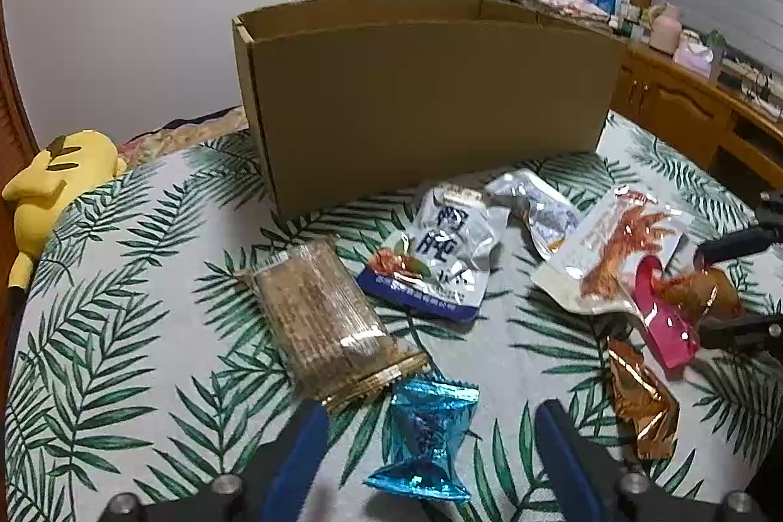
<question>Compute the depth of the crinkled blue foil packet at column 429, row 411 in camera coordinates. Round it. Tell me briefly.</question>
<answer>Maybe 15 cm.</answer>
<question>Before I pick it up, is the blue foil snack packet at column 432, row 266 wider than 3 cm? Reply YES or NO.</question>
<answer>YES</answer>
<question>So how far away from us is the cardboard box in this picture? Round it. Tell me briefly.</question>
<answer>20 cm.</answer>
